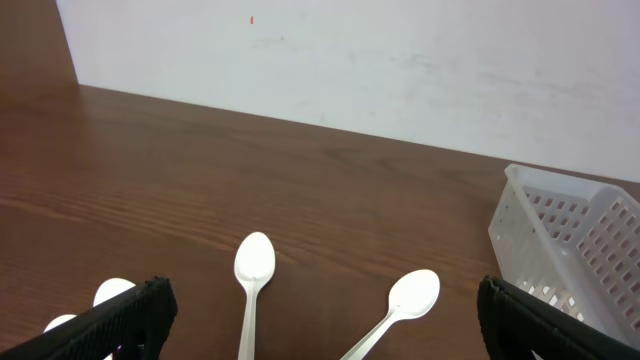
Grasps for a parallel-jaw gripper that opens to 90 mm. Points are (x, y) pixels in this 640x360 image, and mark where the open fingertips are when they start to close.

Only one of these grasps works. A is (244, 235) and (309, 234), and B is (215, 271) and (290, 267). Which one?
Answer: B

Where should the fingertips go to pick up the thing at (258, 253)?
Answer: [[222, 272], [283, 275]]

